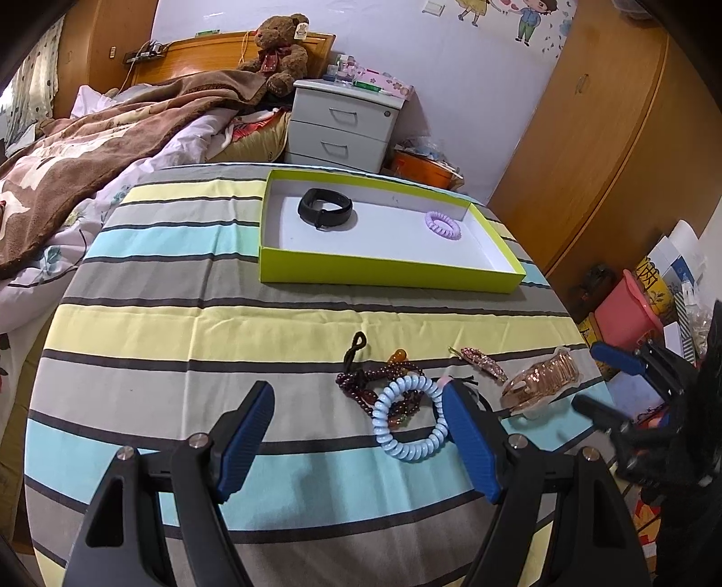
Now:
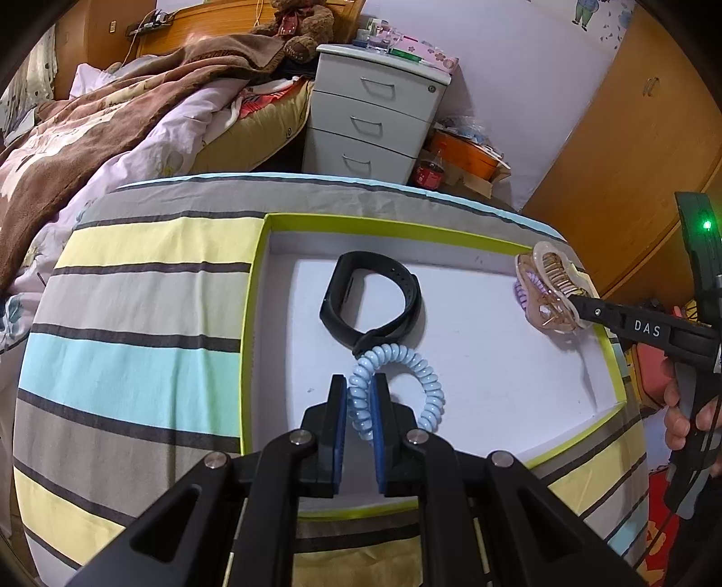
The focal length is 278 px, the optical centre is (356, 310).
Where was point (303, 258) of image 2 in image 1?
[289, 196]
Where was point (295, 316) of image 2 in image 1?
[285, 215]
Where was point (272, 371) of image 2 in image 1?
[272, 231]
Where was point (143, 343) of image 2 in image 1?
[197, 225]
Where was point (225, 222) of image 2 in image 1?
[244, 182]
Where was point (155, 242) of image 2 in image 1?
[201, 189]
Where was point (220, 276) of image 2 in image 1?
[243, 201]
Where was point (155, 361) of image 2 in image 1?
[205, 231]
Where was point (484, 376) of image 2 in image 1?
[396, 247]
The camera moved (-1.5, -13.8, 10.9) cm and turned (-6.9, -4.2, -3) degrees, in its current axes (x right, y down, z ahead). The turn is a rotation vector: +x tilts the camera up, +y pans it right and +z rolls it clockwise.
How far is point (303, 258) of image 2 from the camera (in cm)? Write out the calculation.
In image 1: (289, 196)
Lens distortion: too large to triangulate
Depth ≈ 17.3 cm
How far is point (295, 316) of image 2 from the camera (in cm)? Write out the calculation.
In image 1: (285, 215)
Lens distortion: too large to triangulate
Depth ≈ 15.1 cm
